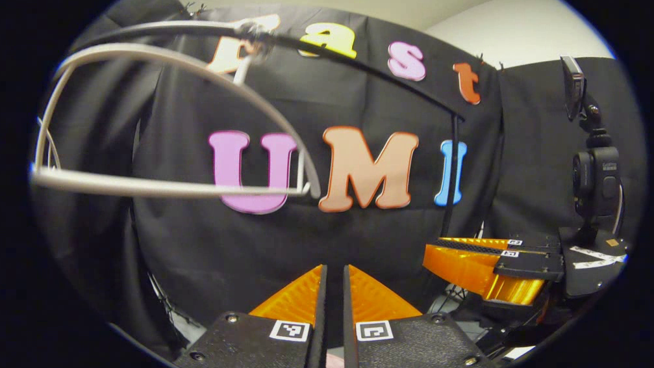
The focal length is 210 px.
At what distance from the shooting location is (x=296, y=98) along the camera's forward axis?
1.932ft

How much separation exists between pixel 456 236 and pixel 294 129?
77.6 centimetres

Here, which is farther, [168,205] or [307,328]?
[168,205]

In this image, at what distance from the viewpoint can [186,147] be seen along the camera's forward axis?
56.2cm

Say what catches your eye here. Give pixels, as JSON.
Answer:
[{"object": "bare white hanger", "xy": [169, 124]}]

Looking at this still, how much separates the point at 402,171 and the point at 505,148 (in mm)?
584

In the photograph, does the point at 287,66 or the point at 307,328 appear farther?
the point at 287,66

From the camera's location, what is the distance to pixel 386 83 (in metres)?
0.649

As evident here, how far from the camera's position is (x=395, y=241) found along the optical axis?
707 mm

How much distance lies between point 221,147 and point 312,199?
1.123ft

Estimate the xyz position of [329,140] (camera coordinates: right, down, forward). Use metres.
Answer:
(0.007, -0.149, 0.611)

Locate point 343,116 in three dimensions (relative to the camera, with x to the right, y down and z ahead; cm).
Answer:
(4.9, -23.9, 61.7)

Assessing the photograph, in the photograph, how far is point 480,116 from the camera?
2.373 ft

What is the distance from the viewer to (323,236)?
66.0 cm

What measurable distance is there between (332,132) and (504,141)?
2.697 ft

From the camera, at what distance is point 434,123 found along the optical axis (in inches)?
27.38

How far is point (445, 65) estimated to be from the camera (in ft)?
2.317

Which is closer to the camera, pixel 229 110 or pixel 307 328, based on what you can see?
pixel 307 328
